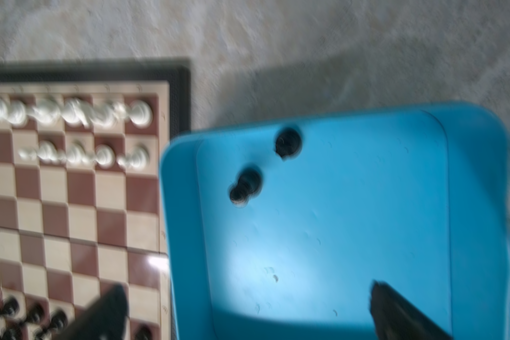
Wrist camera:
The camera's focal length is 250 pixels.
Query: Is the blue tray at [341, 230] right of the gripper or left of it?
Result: right
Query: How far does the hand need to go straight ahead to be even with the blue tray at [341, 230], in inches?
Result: about 3.2 in
